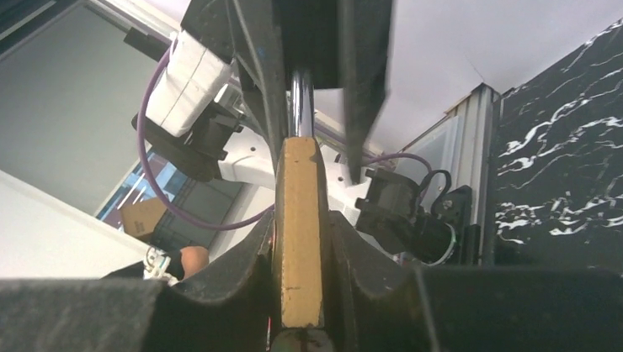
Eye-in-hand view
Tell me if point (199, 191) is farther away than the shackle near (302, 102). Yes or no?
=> yes
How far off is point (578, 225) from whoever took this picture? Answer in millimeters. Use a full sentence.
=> In camera coordinates, point (578, 225) has a depth of 349 mm.
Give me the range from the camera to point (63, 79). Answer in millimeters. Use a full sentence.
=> From the viewpoint of this photo, point (63, 79) is 2566 mm away.
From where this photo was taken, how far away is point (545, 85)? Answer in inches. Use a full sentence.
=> The distance between the lens and point (545, 85) is 19.7 in.
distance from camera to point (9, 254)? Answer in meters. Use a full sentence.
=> From the lens, point (9, 254) is about 1.939 m away.
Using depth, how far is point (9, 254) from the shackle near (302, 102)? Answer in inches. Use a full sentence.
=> The distance of point (9, 254) from the shackle near (302, 102) is about 96.9 in.
